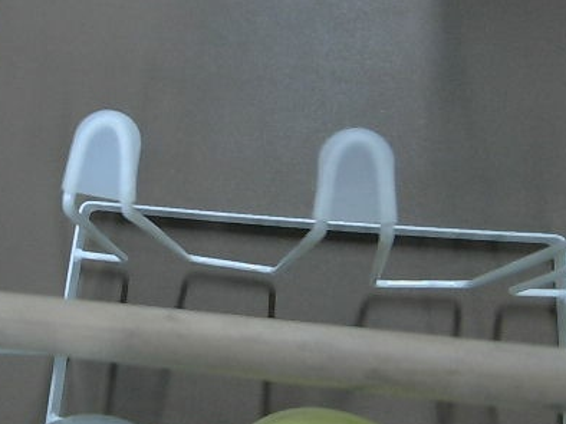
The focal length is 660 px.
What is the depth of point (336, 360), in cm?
14.3
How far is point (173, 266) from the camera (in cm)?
32.9
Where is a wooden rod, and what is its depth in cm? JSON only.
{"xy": [292, 352], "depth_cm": 14.5}
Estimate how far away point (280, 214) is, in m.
0.33
